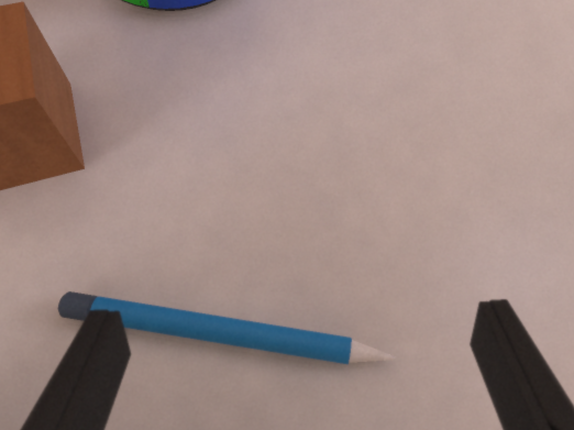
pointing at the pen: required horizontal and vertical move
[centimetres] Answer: left by 2.3 cm and down by 3.4 cm
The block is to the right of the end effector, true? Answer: no
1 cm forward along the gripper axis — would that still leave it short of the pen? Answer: yes
